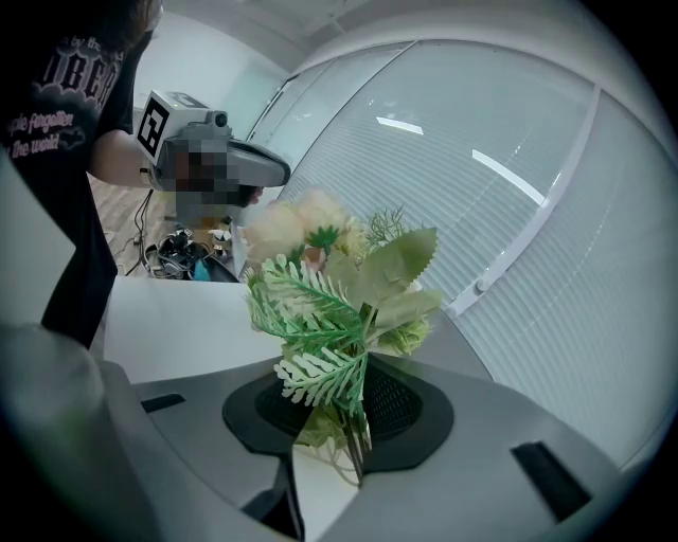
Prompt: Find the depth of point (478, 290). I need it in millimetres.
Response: 320 mm.

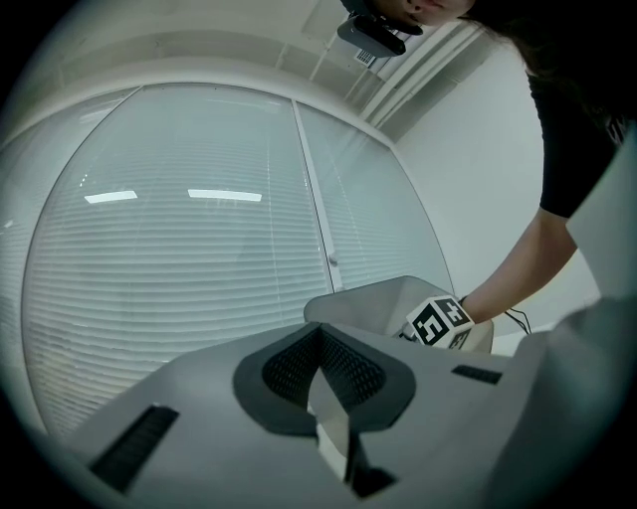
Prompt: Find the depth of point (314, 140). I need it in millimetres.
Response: 714 mm.

